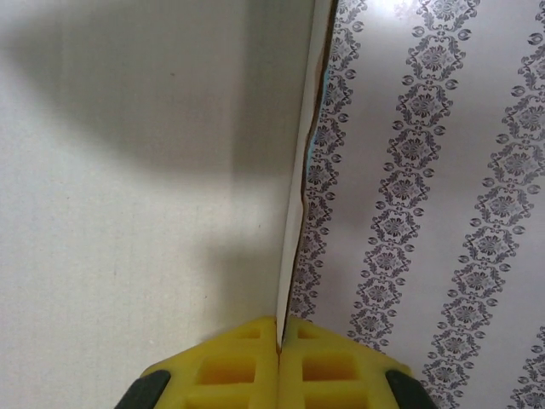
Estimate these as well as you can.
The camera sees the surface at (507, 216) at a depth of 18.3 inches.
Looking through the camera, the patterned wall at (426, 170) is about 18.8 inches away.
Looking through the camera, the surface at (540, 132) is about 16.8 inches away.
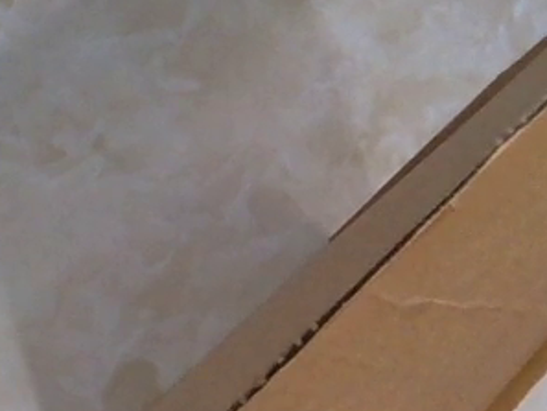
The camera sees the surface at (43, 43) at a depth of 12.5 inches.
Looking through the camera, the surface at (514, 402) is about 5.9 inches away.
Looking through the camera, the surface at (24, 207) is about 11.3 inches away.
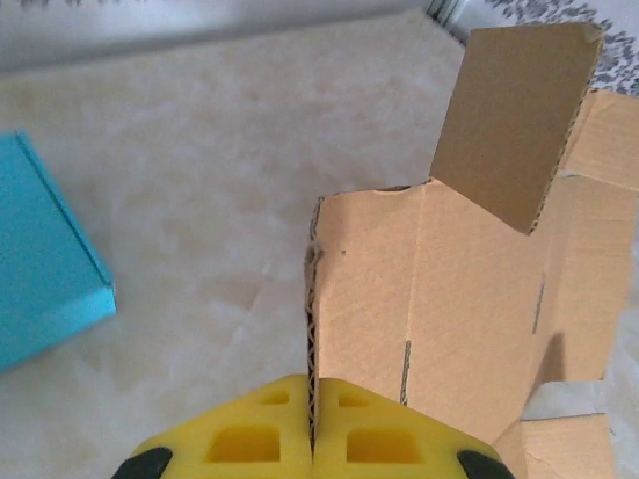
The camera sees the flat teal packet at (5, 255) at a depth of 9.4 inches.
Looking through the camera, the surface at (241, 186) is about 14.2 inches away.
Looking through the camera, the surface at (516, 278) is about 8.6 inches away.
